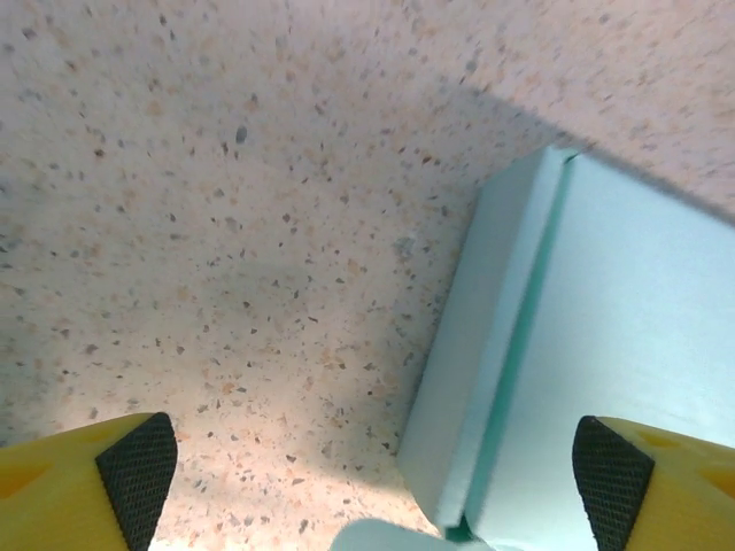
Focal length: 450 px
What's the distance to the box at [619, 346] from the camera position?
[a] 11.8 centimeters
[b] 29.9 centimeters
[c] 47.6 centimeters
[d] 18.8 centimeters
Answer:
a
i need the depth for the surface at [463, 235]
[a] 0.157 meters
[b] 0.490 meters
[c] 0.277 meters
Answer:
a
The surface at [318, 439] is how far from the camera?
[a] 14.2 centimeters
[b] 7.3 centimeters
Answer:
a
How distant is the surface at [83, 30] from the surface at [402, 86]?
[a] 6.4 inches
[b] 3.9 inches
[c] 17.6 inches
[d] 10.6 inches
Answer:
b
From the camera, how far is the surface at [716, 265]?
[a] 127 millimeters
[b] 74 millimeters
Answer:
a
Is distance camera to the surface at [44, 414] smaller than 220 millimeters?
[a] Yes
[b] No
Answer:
a
